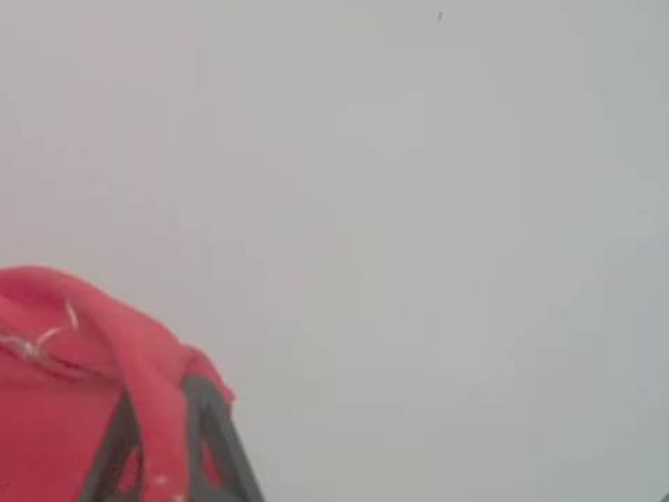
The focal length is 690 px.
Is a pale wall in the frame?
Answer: Yes.
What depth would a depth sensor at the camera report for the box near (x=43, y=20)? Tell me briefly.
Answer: This photo doesn't show any box.
